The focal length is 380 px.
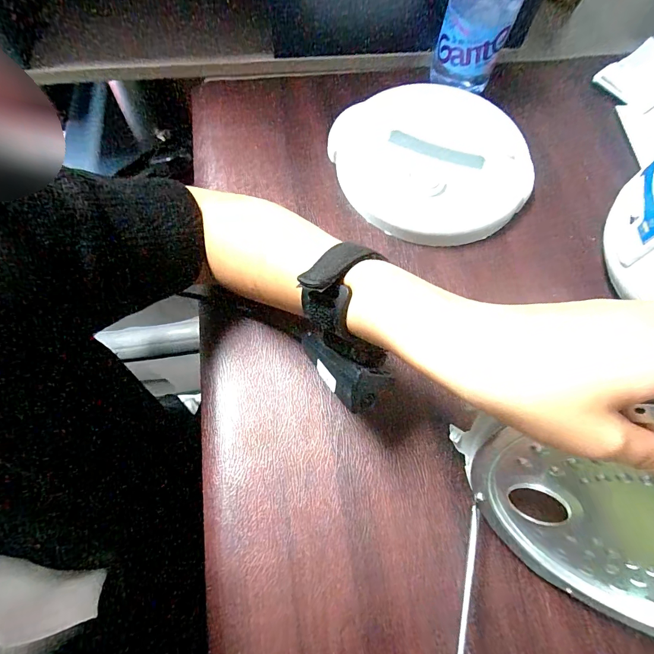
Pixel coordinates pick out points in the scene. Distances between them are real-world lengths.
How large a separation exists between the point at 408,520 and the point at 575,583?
4.56 inches

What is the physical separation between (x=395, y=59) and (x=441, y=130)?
0.15 meters

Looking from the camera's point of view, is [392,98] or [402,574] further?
[392,98]

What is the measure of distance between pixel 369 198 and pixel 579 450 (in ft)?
1.02

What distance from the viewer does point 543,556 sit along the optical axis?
0.26 metres

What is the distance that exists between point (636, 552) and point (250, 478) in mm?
254

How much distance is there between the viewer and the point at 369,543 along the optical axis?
28.2 centimetres

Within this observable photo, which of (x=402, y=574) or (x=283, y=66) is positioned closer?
(x=402, y=574)

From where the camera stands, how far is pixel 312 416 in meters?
0.32

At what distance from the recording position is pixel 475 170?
39.7cm

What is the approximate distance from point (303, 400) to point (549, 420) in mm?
204

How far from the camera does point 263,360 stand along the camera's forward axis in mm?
335

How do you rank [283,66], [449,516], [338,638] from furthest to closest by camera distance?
[283,66] → [449,516] → [338,638]

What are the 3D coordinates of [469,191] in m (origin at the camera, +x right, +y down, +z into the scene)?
(0.141, -0.133, 0.382)

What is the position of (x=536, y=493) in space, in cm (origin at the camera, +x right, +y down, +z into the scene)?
(13.0, 10.5, 23.1)

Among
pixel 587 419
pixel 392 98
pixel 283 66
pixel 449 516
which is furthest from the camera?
pixel 283 66

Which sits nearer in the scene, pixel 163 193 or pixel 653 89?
pixel 163 193

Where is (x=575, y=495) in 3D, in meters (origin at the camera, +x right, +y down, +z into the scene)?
(0.145, 0.100, 0.216)

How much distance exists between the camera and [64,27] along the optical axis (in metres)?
0.47

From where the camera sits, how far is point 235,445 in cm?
30.3

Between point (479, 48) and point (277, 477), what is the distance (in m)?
0.48

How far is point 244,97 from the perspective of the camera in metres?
0.53

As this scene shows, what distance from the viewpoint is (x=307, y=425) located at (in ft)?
1.03
